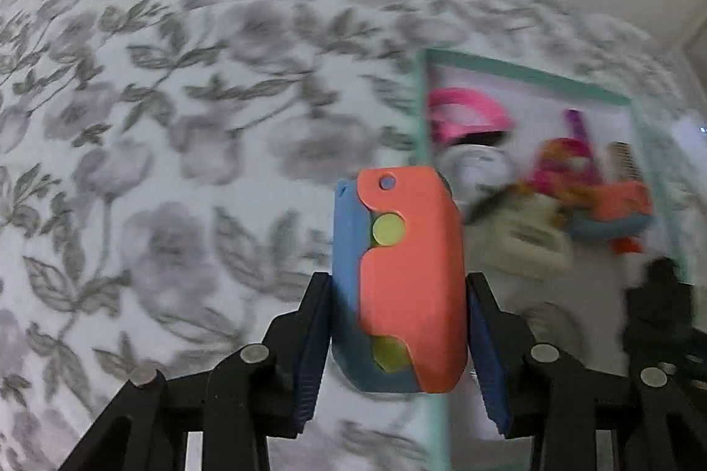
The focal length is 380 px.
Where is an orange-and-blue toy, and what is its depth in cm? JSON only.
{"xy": [397, 253], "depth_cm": 10.8}
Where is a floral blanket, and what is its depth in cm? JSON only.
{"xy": [135, 128], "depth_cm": 22.8}
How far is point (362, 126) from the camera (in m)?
0.271
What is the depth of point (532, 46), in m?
0.368
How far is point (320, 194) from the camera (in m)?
0.240
